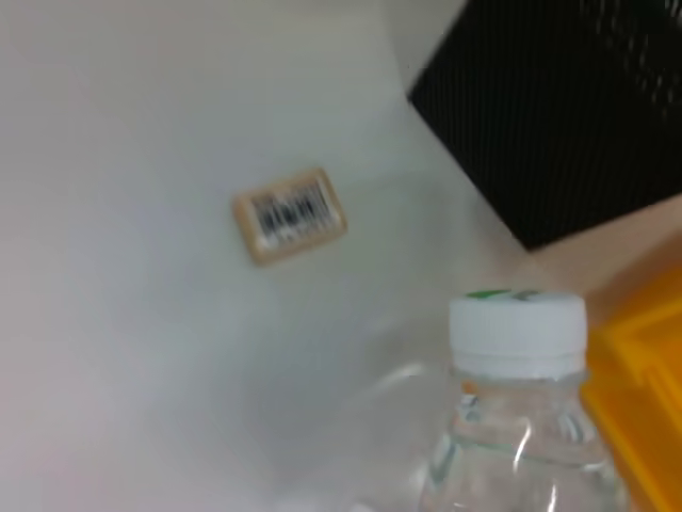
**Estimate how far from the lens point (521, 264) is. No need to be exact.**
23 centimeters.

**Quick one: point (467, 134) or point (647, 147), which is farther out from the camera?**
Point (467, 134).

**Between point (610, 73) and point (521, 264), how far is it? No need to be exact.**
10 centimeters.

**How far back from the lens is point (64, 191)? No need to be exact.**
21 centimeters.

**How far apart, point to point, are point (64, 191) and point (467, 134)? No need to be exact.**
13 centimeters.

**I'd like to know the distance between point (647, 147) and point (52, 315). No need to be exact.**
17 centimeters.

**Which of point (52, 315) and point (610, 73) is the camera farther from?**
Point (52, 315).

